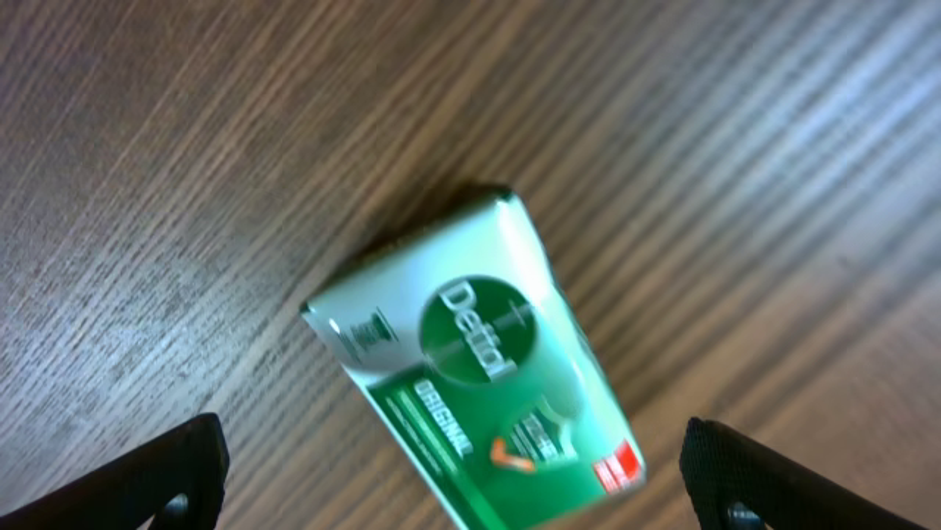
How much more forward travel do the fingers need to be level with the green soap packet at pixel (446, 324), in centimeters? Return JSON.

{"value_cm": 2.4}

